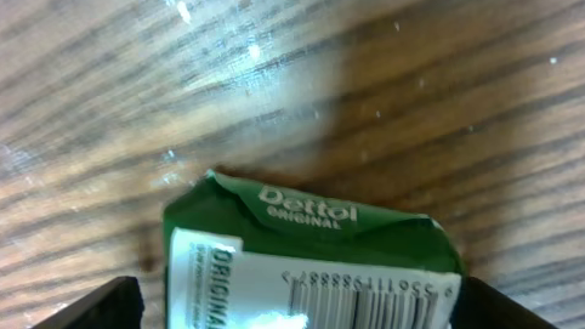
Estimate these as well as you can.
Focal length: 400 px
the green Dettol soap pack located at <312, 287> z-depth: 7.4 centimetres.
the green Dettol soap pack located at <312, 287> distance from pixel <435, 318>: 2.5 centimetres.
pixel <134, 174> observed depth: 9.5 centimetres.
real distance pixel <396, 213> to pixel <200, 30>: 5.8 centimetres.
